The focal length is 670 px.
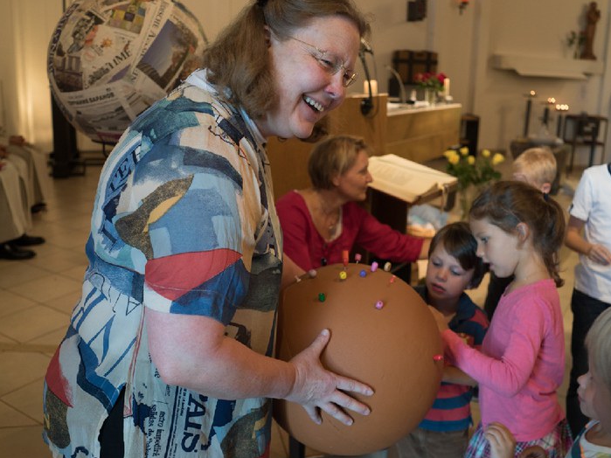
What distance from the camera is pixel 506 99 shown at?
11599mm

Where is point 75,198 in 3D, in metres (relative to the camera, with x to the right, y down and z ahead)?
(-2.48, -0.33, 7.37)

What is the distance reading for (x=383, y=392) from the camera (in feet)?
4.59

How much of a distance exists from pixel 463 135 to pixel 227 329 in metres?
9.76

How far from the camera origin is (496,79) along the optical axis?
11417 millimetres

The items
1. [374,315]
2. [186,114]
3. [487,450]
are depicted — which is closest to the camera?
[186,114]

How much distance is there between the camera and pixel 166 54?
2.99m

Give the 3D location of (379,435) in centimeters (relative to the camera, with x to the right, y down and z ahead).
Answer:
(16, 45, 143)

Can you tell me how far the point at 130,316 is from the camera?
1265mm

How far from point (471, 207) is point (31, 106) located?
7.75m

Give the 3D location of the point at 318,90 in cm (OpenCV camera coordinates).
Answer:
(3, -27, 130)

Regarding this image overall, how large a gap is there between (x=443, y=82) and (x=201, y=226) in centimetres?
727

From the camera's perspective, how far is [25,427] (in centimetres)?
285

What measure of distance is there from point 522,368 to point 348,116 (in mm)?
2192

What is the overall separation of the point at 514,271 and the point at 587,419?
47.1 inches

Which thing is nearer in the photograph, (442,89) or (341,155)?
(341,155)

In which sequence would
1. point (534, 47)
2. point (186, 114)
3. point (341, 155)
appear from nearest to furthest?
point (186, 114) < point (341, 155) < point (534, 47)

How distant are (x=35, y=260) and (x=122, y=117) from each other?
8.71 ft

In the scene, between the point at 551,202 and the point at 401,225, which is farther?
the point at 401,225

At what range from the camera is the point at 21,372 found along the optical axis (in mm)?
3418

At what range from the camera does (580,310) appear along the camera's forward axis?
8.94 ft

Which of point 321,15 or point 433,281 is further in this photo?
point 433,281

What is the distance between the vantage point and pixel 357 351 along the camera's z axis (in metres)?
1.39
